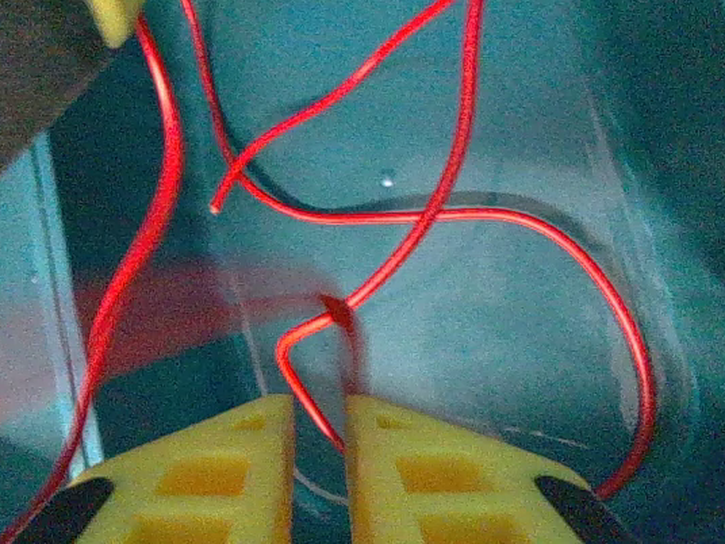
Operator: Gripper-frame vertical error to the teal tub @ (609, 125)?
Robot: 3.2 cm up
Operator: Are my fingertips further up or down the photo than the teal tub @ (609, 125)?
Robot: down
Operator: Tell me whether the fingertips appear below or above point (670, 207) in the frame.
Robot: below
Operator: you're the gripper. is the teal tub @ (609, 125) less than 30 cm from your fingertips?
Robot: yes
